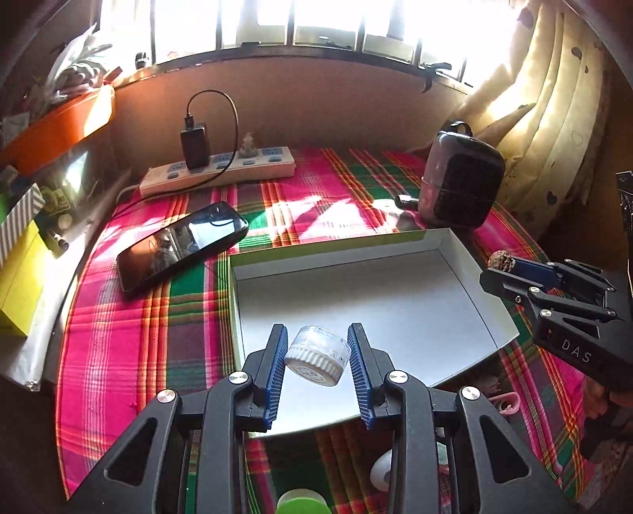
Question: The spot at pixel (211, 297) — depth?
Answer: The camera is 21.2 centimetres from the spot at pixel (211, 297).

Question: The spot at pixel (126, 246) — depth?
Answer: The camera is 24.3 centimetres from the spot at pixel (126, 246).

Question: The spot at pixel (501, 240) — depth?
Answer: The camera is 31.7 centimetres from the spot at pixel (501, 240).

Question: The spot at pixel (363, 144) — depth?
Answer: The camera is 49.3 centimetres from the spot at pixel (363, 144).

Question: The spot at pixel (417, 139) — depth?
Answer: The camera is 49.2 centimetres from the spot at pixel (417, 139).

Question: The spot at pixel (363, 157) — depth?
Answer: The camera is 44.9 centimetres from the spot at pixel (363, 157).

